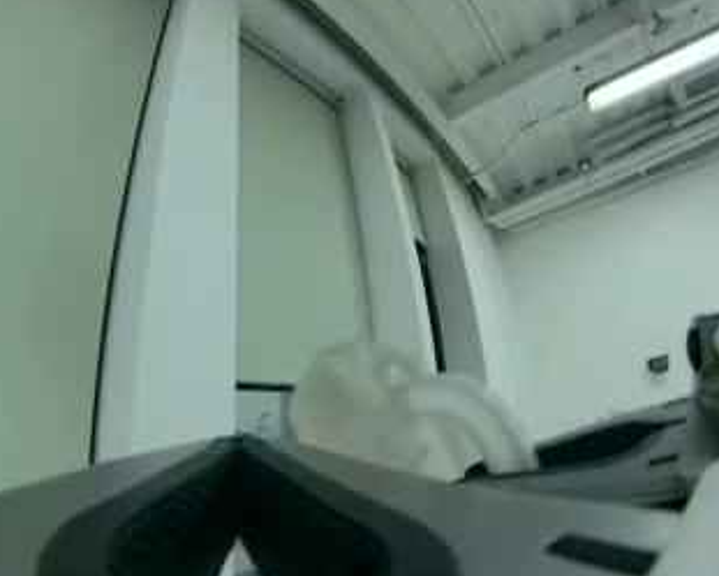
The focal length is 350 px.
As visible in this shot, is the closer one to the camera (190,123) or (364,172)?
(190,123)

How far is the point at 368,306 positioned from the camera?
1436mm

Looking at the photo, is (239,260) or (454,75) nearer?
(239,260)

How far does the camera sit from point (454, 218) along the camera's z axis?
7.589 feet

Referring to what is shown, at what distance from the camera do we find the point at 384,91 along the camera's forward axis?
1.931 meters

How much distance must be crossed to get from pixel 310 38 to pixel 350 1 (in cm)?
39.1

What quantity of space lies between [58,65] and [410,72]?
1769 mm

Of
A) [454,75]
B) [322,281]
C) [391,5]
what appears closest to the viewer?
[322,281]

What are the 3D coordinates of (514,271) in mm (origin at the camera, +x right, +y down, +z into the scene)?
(1520, -144, 3475)

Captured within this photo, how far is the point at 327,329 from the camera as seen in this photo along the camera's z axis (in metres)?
1.155

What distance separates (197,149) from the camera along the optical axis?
2.259 ft

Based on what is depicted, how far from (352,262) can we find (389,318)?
0.866 feet

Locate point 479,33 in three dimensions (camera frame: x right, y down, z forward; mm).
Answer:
(794, -1450, 1811)

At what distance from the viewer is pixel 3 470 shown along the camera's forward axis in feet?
1.085

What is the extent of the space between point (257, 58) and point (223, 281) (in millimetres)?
1182

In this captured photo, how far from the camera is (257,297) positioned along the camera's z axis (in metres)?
0.929

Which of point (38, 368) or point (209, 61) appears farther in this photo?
point (209, 61)

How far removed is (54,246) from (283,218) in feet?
2.382

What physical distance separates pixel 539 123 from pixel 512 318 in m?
1.657

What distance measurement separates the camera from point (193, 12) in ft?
2.616

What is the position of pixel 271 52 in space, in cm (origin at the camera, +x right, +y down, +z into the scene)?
(-34.2, -108.0, 135.5)

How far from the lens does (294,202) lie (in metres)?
1.202

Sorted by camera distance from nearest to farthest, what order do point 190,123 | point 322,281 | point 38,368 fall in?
point 38,368
point 190,123
point 322,281
